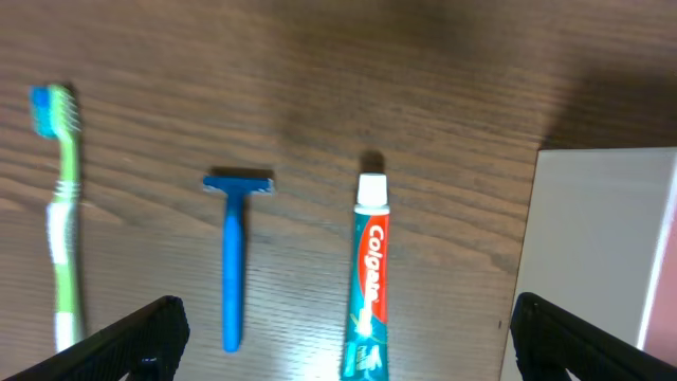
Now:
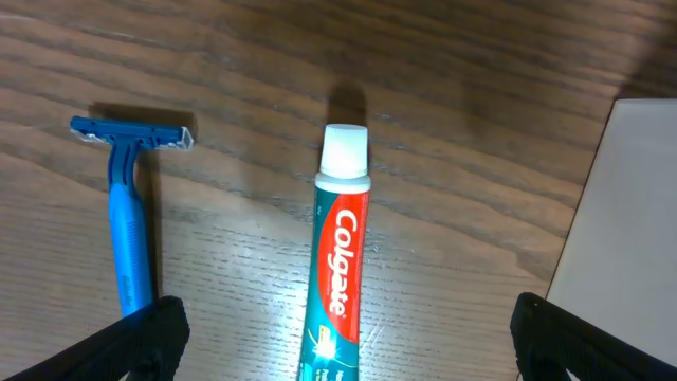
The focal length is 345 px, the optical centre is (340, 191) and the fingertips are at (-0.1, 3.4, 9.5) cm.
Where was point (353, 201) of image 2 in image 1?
[380, 219]
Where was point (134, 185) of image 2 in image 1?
[240, 218]
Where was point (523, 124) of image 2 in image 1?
[483, 168]
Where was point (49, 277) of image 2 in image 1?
[169, 288]
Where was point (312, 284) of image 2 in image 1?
[353, 279]
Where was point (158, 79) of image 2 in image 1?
[253, 151]
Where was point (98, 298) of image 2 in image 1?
[201, 302]
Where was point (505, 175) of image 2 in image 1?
[475, 201]
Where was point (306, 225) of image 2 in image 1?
[346, 242]
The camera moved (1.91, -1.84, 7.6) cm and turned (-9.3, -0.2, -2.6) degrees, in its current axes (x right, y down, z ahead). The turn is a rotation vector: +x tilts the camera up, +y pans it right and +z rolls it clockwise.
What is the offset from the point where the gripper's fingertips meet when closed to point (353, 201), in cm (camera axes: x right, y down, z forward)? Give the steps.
Match in image 1: (380, 219)
Lens distortion: small
Without the rotation = (380, 219) rotated by (9.3, 0.2, 2.6) degrees = (381, 165)
Disparity in y = 165 − 201 = -36 px
Pixels from centre = 165 − 191 = -26 px
Depth = (focal length × move down − pixels from centre × move ahead) / disparity = (345 × (-1.84) − (-26) × 7.6) / (-36) = (-634.8 − (-197.6)) / (-36) = -437.2 / (-36) = 12.1 cm
Right of the camera = (x − centre x) × depth / focal length = (353 − 340) × 12.1 / 345 = 0.5 cm
Down from the camera = (y − centre y) × depth / focal length = (201 − 191) × 12.1 / 345 = 0.4 cm
Offset = (right, down, depth) − fingertips = (0.5, 0.4, 12.1) − (-0.1, 3.4, 9.5) = (0.6, -3.0, 2.6) cm
Is that point where the fingertips would close? no
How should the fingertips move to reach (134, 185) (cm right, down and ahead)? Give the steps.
Match in image 1: (240, 218)
Lens distortion: small
Without the rotation = (240, 218) rotated by (9.3, 0.2, 2.6) degrees = (241, 157)
Disparity in x = 241 − 134 = 107 px
Pixels from centre = 241 − 340 = -99 px
Depth = (focal length × move right − pixels from centre × move ahead) / disparity = (345 × 1.91 − (-99) × 7.6) / 107 = (658.95 − (-752.4)) / 107 = 1411.35 / 107 = 13.2 cm
Right of the camera = (x − centre x) × depth / focal length = (134 − 340) × 13.2 / 345 = -7.9 cm
Down from the camera = (y − centre y) × depth / focal length = (185 − 191) × 13.2 / 345 = -0.2 cm
Offset = (right, down, depth) − fingertips = (-7.9, -0.2, 13.2) − (-0.1, 3.4, 9.5) = (-7.8, -3.6, 3.7) cm
Is that point where the fingertips would close? no
